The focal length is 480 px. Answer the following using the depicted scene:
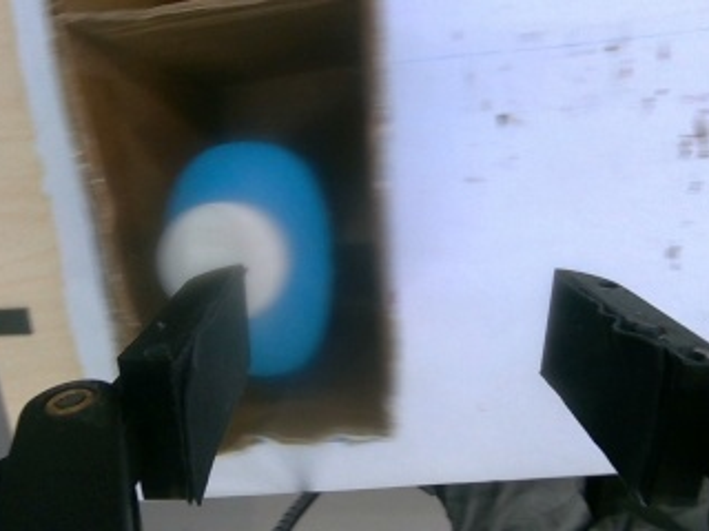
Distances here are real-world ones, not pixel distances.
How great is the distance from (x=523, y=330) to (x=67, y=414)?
310mm

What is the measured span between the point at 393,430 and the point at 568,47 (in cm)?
27.8

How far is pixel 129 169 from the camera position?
17.6cm

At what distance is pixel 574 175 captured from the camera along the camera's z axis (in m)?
0.309

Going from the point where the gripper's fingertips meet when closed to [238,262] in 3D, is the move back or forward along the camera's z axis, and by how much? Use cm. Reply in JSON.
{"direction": "forward", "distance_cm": 3.1}

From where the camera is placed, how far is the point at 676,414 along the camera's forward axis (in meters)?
0.068

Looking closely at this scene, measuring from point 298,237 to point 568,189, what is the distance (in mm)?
228

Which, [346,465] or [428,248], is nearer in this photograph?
[428,248]

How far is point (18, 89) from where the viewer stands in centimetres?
31.6

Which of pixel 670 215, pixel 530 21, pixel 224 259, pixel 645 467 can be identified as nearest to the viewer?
pixel 645 467

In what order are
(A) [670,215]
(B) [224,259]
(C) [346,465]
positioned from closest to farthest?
(B) [224,259] → (A) [670,215] → (C) [346,465]

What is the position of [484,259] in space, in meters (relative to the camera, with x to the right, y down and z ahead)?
(0.086, -0.004, 0.321)

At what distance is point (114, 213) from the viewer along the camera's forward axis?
0.162 meters

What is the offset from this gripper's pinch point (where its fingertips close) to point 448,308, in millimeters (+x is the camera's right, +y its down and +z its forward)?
(56, 22, 214)

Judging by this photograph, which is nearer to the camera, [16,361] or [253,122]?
[253,122]

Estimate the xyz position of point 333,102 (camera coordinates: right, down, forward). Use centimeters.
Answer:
(-1.3, -10.2, 30.0)

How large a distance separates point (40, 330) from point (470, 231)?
0.322 meters

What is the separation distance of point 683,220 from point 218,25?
0.304 meters

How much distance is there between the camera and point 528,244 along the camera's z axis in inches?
12.52

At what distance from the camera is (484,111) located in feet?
0.990

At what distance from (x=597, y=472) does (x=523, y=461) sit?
54 mm

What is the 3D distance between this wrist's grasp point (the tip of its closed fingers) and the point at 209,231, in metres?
0.062

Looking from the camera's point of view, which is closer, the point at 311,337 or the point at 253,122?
the point at 311,337

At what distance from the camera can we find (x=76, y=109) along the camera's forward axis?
14.8 cm

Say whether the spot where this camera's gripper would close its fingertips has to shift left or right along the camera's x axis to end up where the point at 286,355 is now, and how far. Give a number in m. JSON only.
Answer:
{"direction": "left", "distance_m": 0.030}

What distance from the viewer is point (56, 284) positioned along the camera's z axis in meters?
0.346

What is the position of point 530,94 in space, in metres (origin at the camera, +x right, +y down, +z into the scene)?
(0.109, -0.107, 0.299)
